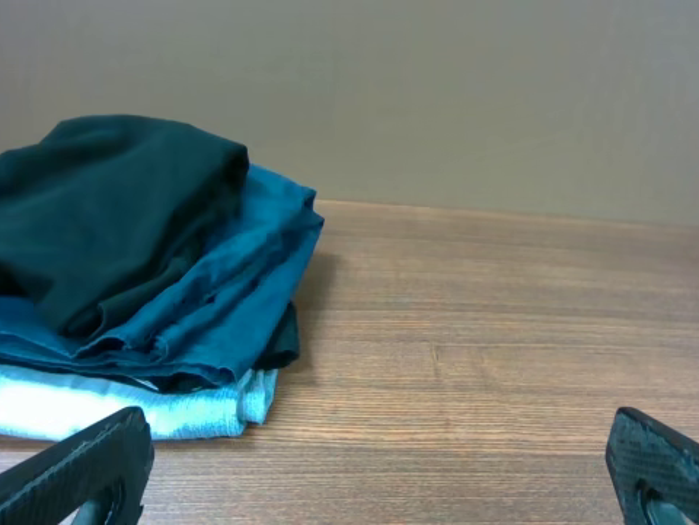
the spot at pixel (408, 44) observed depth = 51.3 centimetres
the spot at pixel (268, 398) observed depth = 31.1 centimetres
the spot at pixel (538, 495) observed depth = 27.0 centimetres
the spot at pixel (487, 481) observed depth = 27.7 centimetres
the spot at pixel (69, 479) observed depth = 7.5 centimetres
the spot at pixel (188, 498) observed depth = 26.2 centimetres
